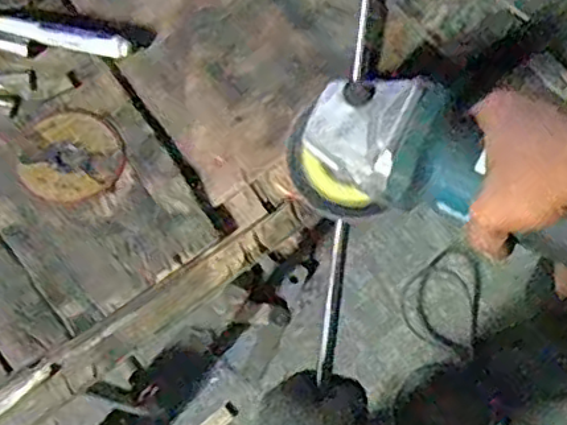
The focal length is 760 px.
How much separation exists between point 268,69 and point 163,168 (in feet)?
0.363

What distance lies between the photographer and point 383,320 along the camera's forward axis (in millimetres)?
885

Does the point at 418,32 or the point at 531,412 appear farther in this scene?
the point at 531,412

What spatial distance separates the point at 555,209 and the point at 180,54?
12.37 inches

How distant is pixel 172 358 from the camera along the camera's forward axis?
861 mm

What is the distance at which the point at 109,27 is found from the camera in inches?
22.99

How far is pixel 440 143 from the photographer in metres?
0.436

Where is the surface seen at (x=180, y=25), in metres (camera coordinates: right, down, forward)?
(-0.075, -0.138, 0.592)

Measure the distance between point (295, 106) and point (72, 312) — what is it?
0.212 m

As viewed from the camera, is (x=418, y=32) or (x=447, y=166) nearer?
(x=447, y=166)

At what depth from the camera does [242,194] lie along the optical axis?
54.0 centimetres

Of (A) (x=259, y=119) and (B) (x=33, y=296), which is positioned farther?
(A) (x=259, y=119)

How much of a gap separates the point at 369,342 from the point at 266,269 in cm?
15.0

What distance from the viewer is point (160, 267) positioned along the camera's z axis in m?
0.513

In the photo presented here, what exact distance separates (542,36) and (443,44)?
7.6 cm

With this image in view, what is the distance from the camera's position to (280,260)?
35.72 inches

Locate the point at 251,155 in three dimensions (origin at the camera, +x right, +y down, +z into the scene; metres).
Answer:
(-0.022, -0.040, 0.550)

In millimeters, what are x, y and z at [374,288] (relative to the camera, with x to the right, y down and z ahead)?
(110, 91, 896)

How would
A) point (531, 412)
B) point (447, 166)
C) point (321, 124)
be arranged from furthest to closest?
point (531, 412) → point (321, 124) → point (447, 166)

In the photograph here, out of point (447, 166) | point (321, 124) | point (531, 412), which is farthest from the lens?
point (531, 412)

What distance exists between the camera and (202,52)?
1.918ft

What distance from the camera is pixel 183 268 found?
0.515m

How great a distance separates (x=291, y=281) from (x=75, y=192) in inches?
16.31
